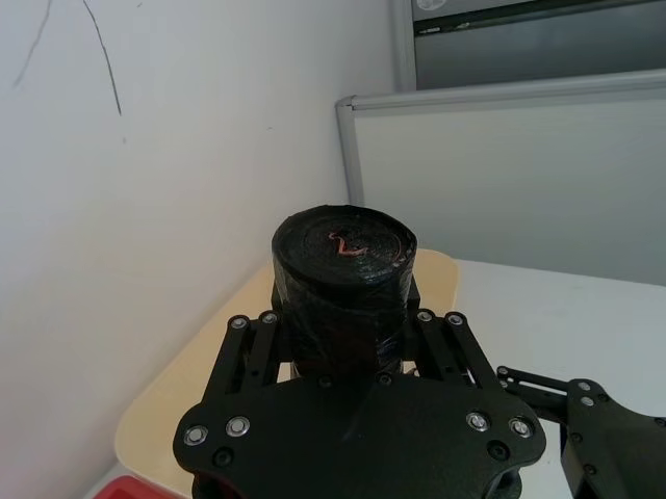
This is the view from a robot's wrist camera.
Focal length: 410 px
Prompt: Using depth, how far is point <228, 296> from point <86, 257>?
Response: 198 millimeters

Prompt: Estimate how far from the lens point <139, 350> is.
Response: 424 millimeters

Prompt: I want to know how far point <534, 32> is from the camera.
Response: 708 millimeters

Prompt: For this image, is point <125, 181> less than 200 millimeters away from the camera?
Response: no

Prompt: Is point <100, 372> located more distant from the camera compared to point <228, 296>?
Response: no

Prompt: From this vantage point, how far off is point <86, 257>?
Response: 348 millimeters

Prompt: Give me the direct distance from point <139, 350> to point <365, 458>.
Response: 390 millimeters

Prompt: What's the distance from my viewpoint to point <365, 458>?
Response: 99 millimeters

